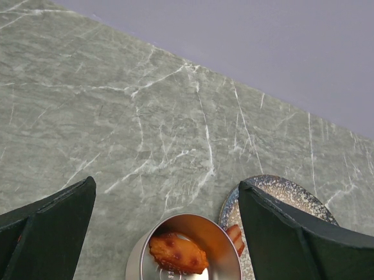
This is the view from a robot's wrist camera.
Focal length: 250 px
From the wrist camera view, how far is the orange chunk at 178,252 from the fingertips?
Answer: About 17.2 cm from the orange chunk at 178,252.
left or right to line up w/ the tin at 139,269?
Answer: Left, I think.
